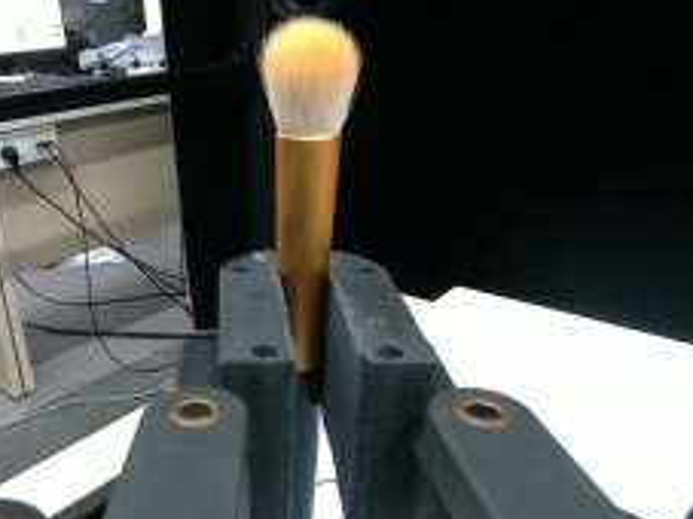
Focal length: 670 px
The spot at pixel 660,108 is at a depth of 101 centimeters.
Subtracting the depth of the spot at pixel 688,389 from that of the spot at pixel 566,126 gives 65 centimeters.
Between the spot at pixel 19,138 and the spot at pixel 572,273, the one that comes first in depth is the spot at pixel 572,273.
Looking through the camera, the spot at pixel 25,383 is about 159 centimeters away.
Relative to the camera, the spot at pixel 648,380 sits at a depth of 45 centimeters.
